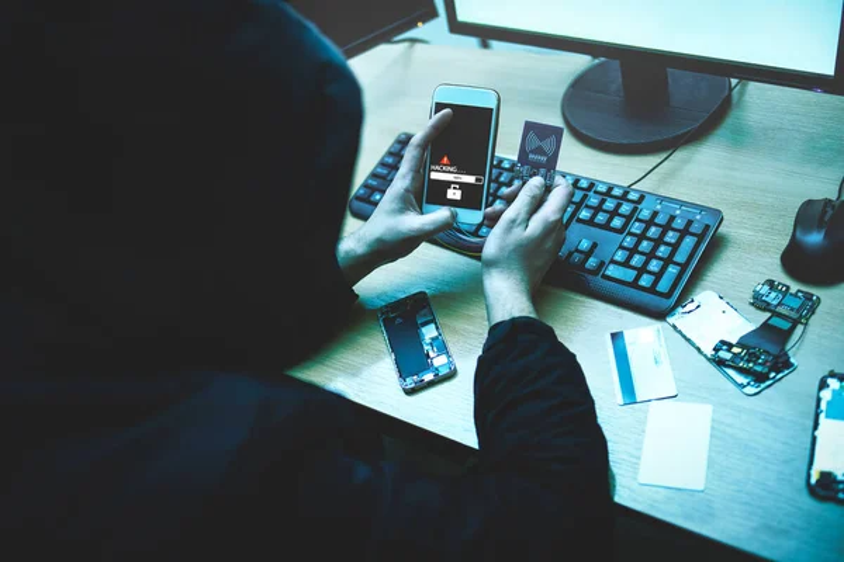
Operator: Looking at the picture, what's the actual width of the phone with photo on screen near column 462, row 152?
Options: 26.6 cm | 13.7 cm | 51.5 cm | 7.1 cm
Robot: 7.1 cm
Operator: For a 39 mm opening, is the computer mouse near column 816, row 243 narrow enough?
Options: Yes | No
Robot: No
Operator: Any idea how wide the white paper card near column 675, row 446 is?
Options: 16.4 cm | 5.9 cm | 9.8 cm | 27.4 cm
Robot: 5.9 cm
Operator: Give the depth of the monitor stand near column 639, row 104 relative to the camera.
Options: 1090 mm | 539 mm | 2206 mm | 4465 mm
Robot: 1090 mm
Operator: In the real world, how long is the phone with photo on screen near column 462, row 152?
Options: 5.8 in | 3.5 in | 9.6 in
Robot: 5.8 in
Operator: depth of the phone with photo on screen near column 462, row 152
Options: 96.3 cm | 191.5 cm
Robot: 96.3 cm
